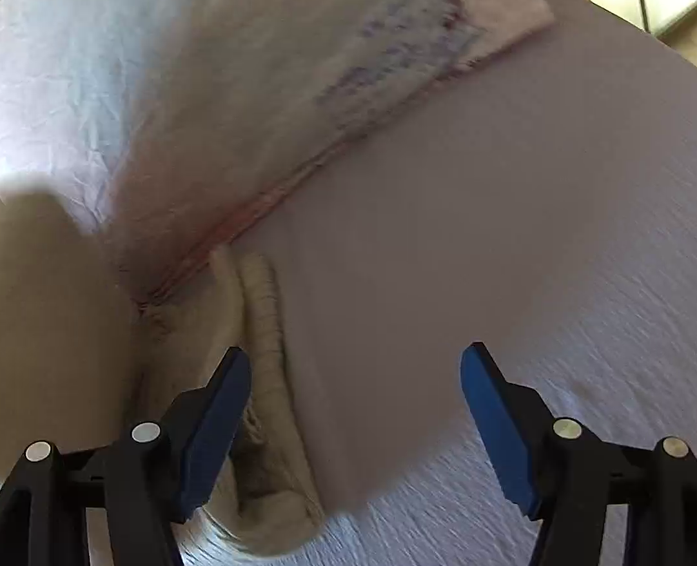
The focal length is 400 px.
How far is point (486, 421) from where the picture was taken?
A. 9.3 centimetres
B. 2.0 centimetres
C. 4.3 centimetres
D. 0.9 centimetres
A
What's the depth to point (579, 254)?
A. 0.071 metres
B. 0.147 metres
B
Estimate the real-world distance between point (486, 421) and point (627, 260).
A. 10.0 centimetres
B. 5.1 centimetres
A
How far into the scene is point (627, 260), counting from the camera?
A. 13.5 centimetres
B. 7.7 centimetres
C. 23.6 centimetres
A
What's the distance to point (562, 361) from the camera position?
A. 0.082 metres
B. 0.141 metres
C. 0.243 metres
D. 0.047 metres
B
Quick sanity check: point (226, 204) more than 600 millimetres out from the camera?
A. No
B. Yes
A
